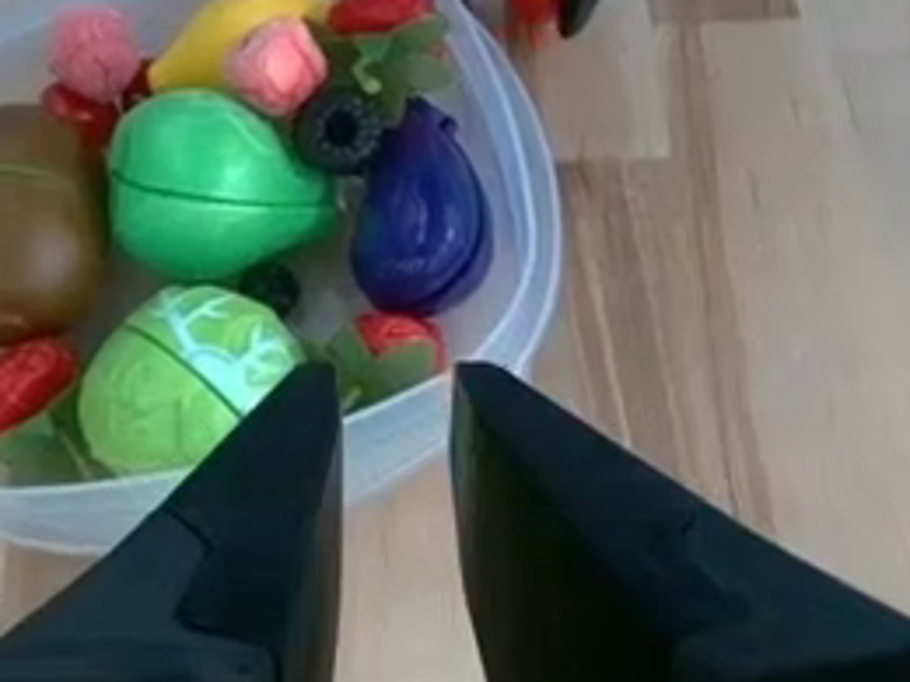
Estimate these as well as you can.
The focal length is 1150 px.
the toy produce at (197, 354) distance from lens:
25.5 centimeters
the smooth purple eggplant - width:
3.2 centimeters
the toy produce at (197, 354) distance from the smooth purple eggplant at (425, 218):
6.8 centimeters
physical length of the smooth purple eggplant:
5.0 centimeters
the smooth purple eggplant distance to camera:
28.4 centimeters
